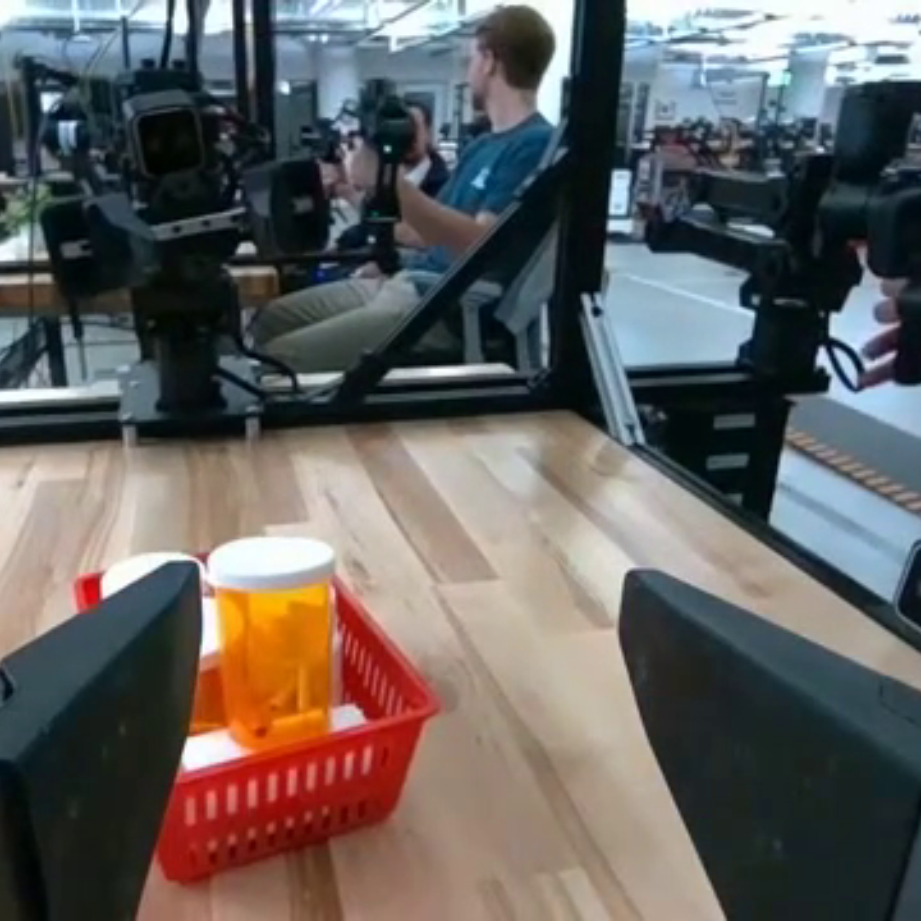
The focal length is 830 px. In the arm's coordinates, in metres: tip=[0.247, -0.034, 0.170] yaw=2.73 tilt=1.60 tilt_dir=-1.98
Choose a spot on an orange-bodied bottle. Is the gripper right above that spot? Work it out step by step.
Orange-bodied bottle: at (267, 571)
Going straight down, the gripper lands: below the picture
Offset right in the picture: about -0.039 m
Offset up in the picture: about 0.157 m
Picture right, in the arm's axes = (cos(yaw), sin(yaw)) = (cos(2.73), sin(2.73)) = (-0.916, 0.400)
Picture up, in the arm's axes = (-sin(yaw), cos(yaw)) = (-0.400, -0.916)
Move = offset right * picture right + offset up * picture up = -0.039 * (-0.916, 0.400) + 0.157 * (-0.400, -0.916) = (-0.027, -0.159) m
Goal = tip + move = (0.247, -0.034) + (-0.027, -0.159) = (0.220, -0.193) m
Length of the move = sqrt((-0.027)^2 + (-0.159)^2) = 0.161 m
Lined up (within 0.02 m)? 0.161 >= 0.02, so no
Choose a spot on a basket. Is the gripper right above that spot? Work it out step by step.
Basket: at (254, 807)
Going straight down, the gripper lands: below the picture
Offset right in the picture: about -0.046 m
Offset up in the picture: about 0.137 m
Picture right, in the arm's axes = (cos(yaw), sin(yaw)) = (cos(2.73), sin(2.73)) = (-0.916, 0.400)
Picture up, in the arm's axes = (-sin(yaw), cos(yaw)) = (-0.400, -0.916)
Move = offset right * picture right + offset up * picture up = -0.046 * (-0.916, 0.400) + 0.137 * (-0.400, -0.916) = (-0.013, -0.144) m
Goal = tip + move = (0.247, -0.034) + (-0.013, -0.144) = (0.234, -0.178) m
Length of the move = sqrt((-0.013)^2 + (-0.144)^2) = 0.145 m
Lined up (within 0.02 m)? 0.145 >= 0.02, so no
